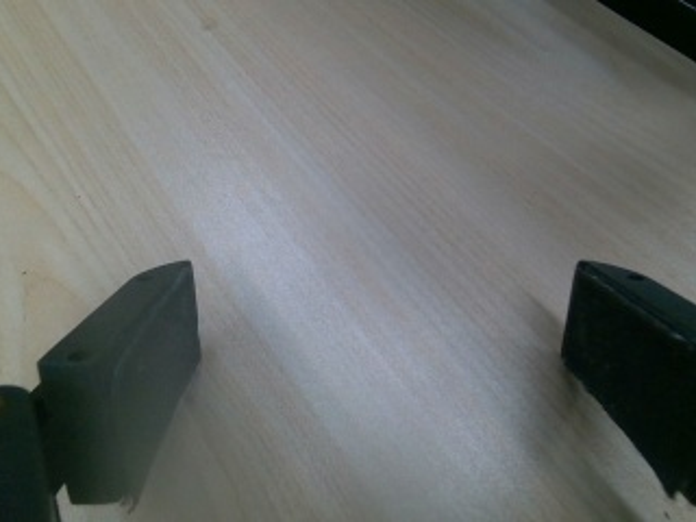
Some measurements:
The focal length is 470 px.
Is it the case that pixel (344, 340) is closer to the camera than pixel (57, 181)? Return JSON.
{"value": true}
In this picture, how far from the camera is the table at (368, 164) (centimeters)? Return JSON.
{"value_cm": 12.8}
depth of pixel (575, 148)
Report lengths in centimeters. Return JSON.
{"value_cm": 13.1}
